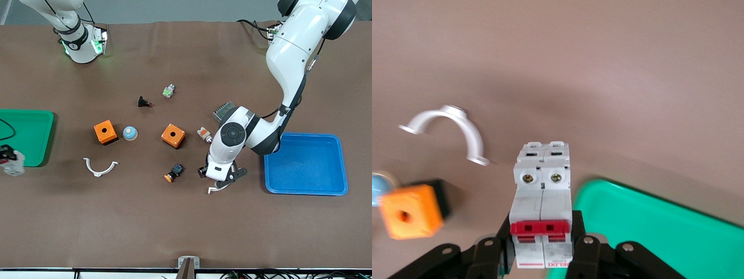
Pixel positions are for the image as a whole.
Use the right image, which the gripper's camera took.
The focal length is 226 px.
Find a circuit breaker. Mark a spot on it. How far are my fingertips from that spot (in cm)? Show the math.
Where the fingertips would meet: at (544, 222), depth: about 16.4 cm
Circuit breaker: at (543, 221), depth: about 12.6 cm
Ahead = object depth - fingertip depth = 12.6 - 16.4 = -3.8 cm
Right of the fingertips: about 0.2 cm
Down from the fingertips: about -1.4 cm
Distance = sqrt(ahead^2 + right^2 + down^2) = sqrt((-3.8)^2 + 0.2^2 + (-1.4)^2) = 4.1 cm
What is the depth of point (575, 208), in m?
0.369
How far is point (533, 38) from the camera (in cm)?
33.8
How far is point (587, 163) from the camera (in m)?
0.372
